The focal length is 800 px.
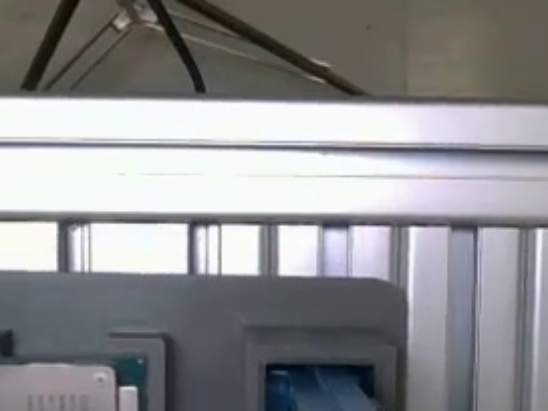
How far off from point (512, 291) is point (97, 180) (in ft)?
0.442

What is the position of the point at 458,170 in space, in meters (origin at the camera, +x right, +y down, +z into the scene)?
(0.058, -0.011, 0.254)

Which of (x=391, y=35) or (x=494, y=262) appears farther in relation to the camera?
(x=391, y=35)

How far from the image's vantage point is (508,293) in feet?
0.827

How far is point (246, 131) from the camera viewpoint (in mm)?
251

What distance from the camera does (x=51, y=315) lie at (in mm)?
238

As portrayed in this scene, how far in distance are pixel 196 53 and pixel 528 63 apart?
44.4cm

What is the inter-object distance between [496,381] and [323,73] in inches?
32.23

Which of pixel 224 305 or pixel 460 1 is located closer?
pixel 224 305

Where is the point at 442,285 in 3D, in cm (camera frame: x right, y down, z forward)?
(5.3, 2.5, 25.1)

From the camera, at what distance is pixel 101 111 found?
25.0 cm

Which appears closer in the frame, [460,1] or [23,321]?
[23,321]

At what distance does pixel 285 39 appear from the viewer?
1084 mm

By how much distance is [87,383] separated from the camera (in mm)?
226

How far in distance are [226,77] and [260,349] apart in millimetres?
858

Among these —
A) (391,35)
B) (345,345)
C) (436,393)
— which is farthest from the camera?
(391,35)

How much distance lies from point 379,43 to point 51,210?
0.894 m

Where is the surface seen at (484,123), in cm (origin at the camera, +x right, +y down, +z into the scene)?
(6.6, -2.5, 25.5)

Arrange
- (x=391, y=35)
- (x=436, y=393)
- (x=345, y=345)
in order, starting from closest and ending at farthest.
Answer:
(x=345, y=345) → (x=436, y=393) → (x=391, y=35)

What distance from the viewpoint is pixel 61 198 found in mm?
247

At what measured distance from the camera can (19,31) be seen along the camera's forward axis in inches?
42.48

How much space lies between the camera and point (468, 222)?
253 mm
